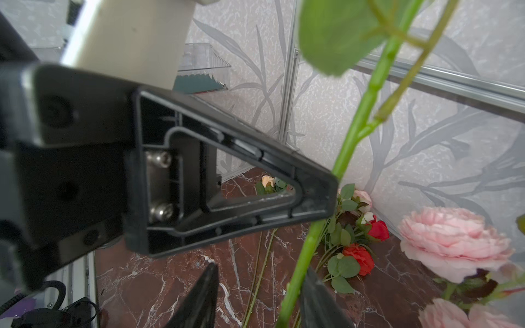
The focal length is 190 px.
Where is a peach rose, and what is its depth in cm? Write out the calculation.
Pixel: (449, 240)
Opposite edges: (435, 273), (471, 212)
Apparent span = sqrt((471 - 435)**2 + (273 - 212)**2) = 71 px
Actual span ~ 6.3 cm
Depth = focal length * actual span / apparent span = 190 * 6.3 / 71 = 16.9 cm
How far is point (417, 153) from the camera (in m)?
0.466
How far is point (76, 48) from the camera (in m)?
0.064
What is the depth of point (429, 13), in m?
0.371
